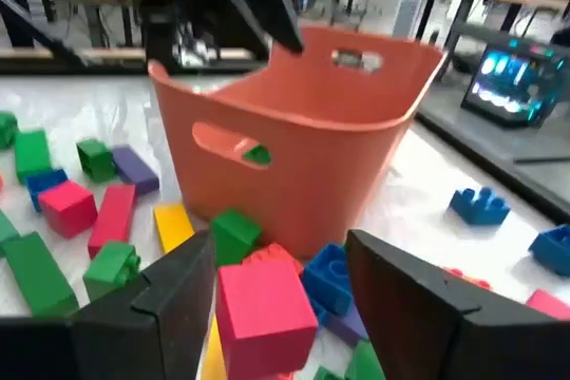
Seen from the wrist camera, is moving the small pink block at [542, 301] toward the small red square block at [68, 201] a move to the right or to the left? left
Is the small red square block at [68, 201] under 21 mm wide? no
which way does the small red square block at [68, 201] move in the image to get to the small pink block at [542, 301], up or down? down
